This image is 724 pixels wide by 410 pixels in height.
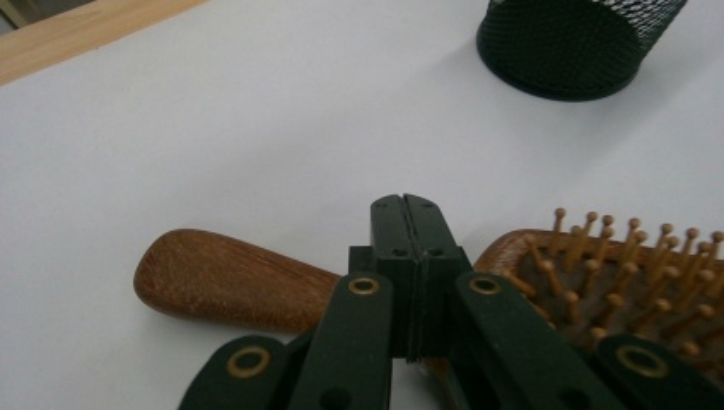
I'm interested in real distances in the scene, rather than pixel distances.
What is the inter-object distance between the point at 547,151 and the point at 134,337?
182 millimetres

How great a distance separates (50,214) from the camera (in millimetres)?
158

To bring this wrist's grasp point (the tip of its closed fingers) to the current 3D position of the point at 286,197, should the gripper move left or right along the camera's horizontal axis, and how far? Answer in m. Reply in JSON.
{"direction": "left", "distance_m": 0.042}

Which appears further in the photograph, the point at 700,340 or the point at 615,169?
the point at 615,169

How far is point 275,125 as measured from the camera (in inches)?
7.06

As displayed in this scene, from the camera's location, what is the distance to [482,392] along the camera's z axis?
66mm

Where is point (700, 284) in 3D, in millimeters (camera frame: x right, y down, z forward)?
(80, 19, 87)

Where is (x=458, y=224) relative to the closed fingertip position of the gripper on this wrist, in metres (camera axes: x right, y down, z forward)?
(0.029, 0.000, 0.035)

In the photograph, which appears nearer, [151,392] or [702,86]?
[151,392]

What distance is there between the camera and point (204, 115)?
0.606ft

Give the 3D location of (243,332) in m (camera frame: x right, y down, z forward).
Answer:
(-0.042, 0.045, 0.130)

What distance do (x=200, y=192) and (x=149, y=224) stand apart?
2.4 cm

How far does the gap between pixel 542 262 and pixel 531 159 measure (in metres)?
0.082

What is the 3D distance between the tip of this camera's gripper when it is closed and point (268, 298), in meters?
0.047

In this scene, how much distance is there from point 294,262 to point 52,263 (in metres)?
0.102

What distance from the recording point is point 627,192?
15.3 cm

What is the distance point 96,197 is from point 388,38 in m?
0.167

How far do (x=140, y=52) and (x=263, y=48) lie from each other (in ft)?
0.237

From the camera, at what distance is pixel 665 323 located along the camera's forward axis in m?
0.089

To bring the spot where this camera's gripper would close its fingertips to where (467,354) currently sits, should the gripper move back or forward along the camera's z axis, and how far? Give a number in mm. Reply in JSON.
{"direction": "back", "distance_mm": 42}

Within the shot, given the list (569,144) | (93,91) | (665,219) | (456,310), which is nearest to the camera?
(456,310)

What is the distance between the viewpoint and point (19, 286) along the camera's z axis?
142 millimetres

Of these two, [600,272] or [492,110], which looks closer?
[600,272]

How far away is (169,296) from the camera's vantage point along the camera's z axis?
122 mm

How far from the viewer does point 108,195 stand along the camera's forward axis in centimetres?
16.2

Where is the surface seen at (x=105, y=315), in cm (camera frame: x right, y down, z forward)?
(-9.5, 4.0, 13.5)

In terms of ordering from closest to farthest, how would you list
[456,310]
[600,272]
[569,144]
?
[456,310] < [600,272] < [569,144]
